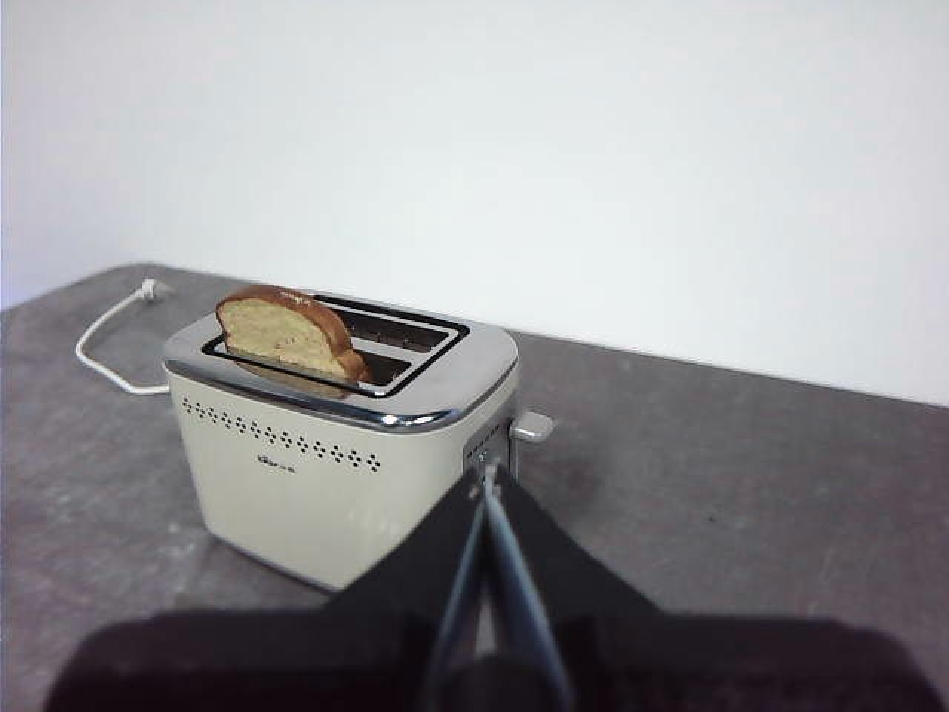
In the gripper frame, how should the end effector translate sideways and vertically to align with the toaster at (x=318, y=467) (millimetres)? left: 110 millimetres, then down: 155 millimetres
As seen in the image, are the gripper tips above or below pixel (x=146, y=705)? above
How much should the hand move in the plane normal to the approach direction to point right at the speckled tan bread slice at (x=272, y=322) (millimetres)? left: 144 millimetres, then down: 70 millimetres
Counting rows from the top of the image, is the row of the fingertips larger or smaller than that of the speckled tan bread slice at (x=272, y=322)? larger
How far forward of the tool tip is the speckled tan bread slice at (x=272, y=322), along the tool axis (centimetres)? about 32.1 centimetres
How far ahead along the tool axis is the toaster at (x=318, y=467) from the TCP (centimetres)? about 27.5 centimetres
